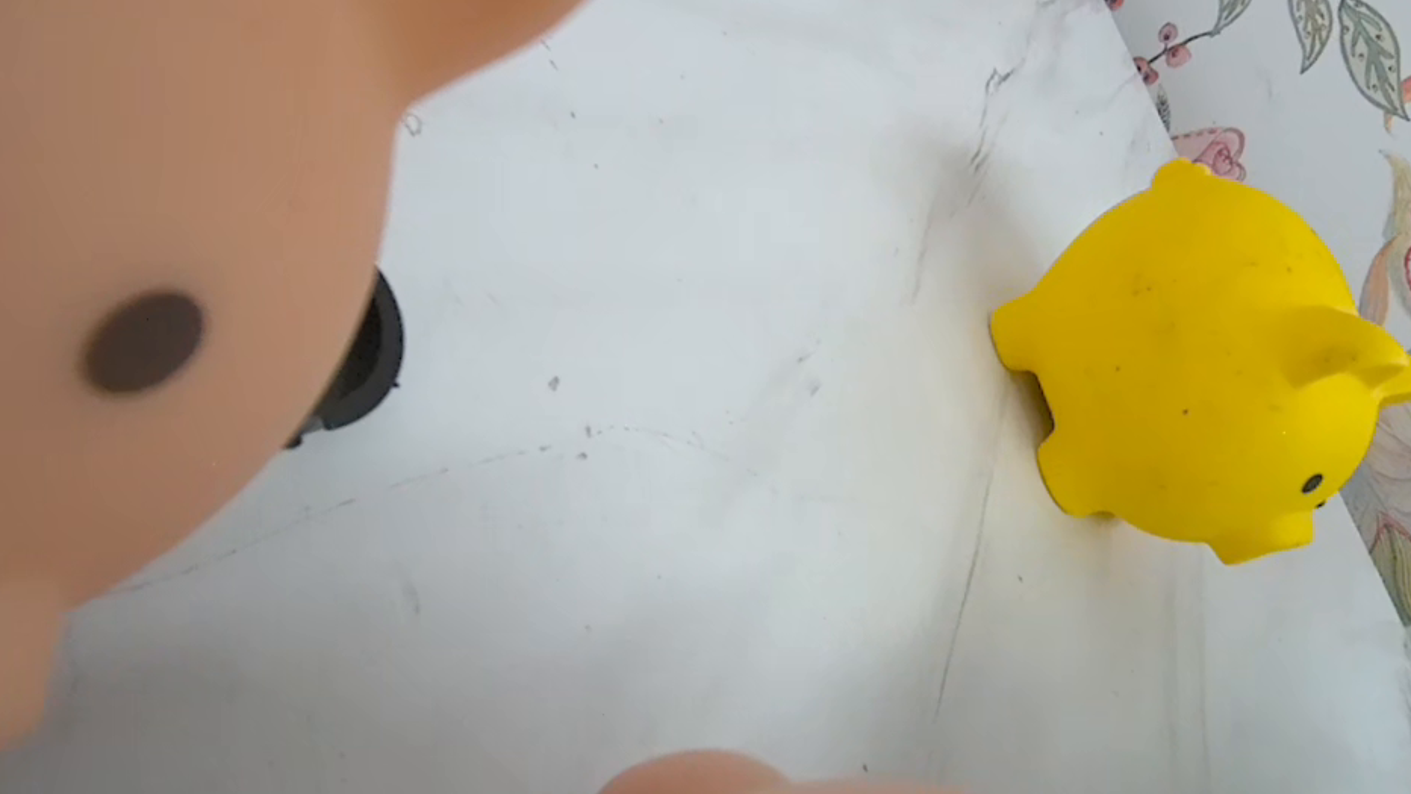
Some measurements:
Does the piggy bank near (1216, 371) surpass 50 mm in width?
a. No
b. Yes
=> b
